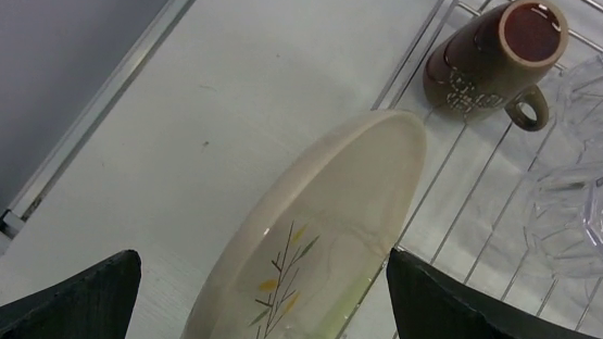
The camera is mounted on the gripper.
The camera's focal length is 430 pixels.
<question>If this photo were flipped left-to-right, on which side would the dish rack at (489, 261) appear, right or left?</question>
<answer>left</answer>
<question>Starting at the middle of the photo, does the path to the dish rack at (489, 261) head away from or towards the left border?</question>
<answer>away from</answer>
